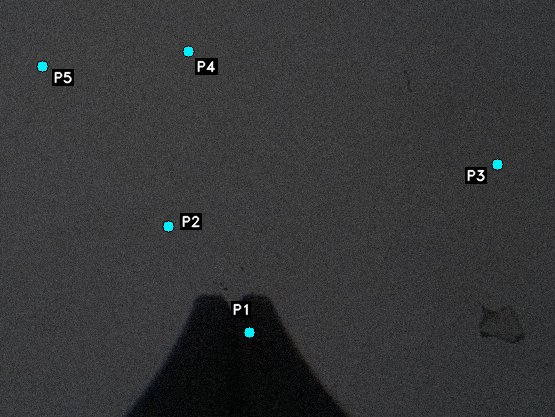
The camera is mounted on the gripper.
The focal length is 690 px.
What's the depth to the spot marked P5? ~52.0 centimetres.
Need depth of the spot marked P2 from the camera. ~39.9 centimetres.
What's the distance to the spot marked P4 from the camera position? ~53.4 centimetres.
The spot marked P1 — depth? ~10.3 centimetres.
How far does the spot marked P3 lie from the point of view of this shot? ~43.8 centimetres.
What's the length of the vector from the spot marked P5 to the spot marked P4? ~11.3 centimetres.
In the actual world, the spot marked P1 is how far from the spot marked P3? ~36.6 centimetres.
